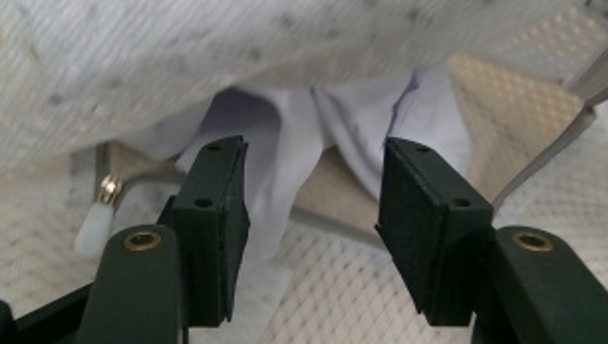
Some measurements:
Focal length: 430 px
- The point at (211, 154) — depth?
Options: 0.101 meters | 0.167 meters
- 0.101 meters
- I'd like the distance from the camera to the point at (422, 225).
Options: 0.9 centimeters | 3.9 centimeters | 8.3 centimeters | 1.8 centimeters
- 8.3 centimeters
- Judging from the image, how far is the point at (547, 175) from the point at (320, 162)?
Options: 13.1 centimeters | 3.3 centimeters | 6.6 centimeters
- 13.1 centimeters
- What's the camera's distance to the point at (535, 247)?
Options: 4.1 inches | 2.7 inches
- 2.7 inches
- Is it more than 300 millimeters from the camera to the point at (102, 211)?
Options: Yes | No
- No
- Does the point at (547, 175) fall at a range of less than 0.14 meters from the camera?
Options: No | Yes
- No
